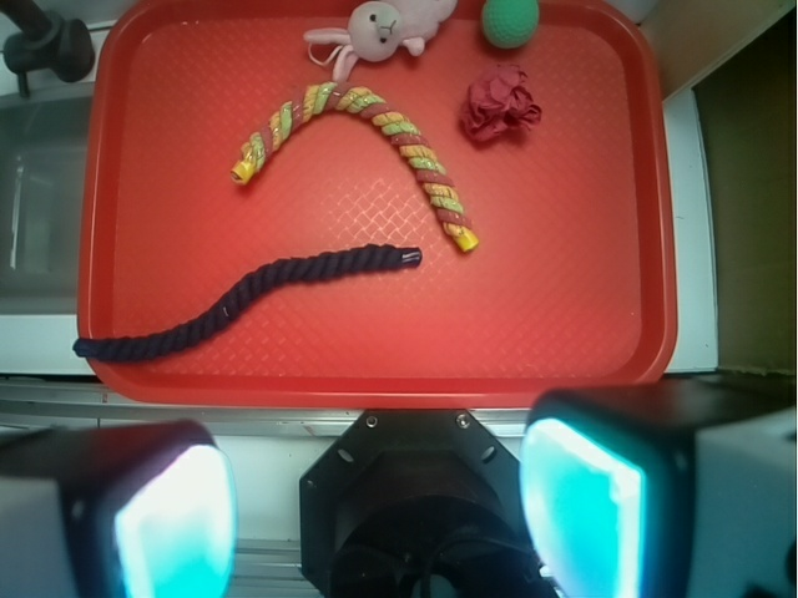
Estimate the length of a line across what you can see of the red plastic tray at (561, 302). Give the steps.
Physical size ≈ 41.0 cm
Opposite edges: (85, 204), (670, 204)
Apparent size = 670 − 85 = 585 px
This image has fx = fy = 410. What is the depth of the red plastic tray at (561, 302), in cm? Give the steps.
Distance from the camera = focal length × physical size / apparent size = 410 × 41.0 / 585 = 28.7 cm
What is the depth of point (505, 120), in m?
0.28
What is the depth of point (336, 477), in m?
0.26
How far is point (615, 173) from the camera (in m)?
0.29
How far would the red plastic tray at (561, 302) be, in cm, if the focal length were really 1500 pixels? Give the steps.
Distance from the camera = focal length × physical size / apparent size = 1500 × 41.0 / 585 = 105.1 cm
